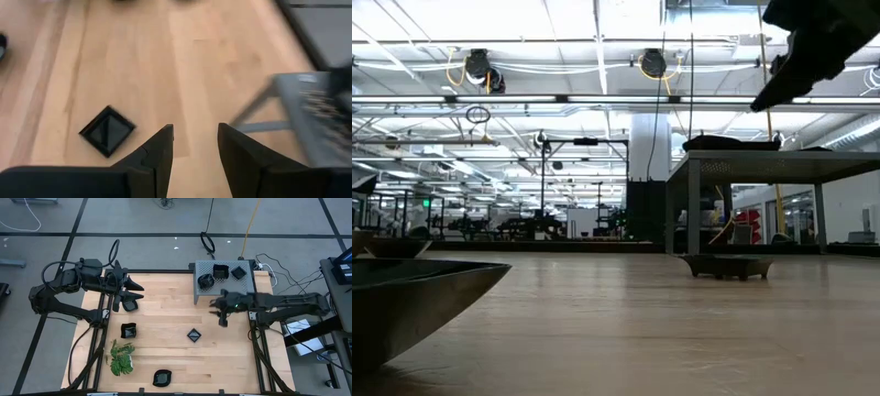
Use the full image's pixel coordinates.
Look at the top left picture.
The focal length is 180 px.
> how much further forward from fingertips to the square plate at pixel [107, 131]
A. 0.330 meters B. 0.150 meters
B
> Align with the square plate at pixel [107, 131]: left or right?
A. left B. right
A
